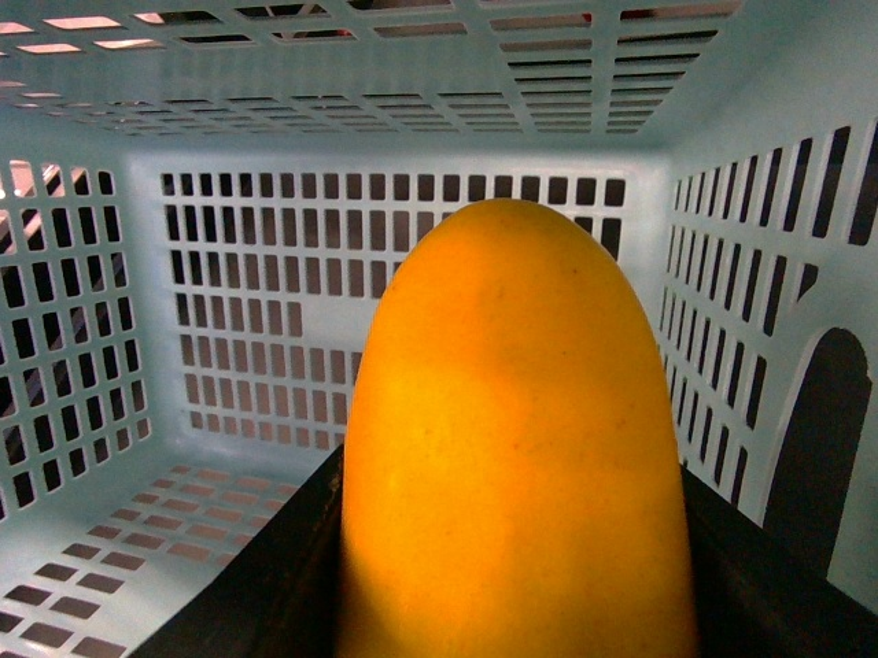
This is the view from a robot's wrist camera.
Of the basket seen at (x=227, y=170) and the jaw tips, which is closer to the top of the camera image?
the basket seen at (x=227, y=170)
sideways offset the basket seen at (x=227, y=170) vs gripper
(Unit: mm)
left 131
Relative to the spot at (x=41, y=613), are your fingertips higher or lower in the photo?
higher
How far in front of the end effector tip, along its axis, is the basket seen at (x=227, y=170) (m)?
0.242
